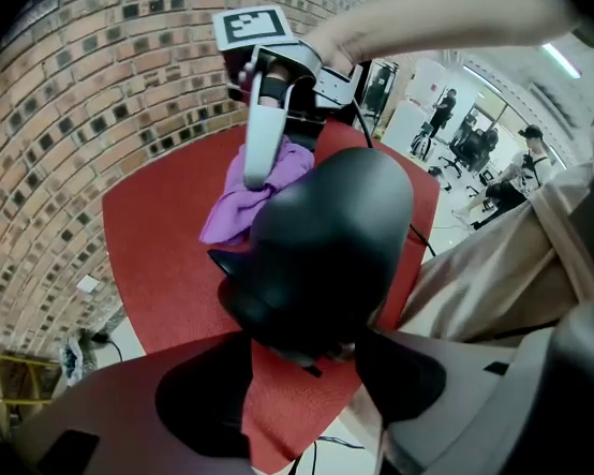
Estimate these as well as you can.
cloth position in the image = x=252, y=197
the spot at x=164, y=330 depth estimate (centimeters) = 14
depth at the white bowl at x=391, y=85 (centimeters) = Not found
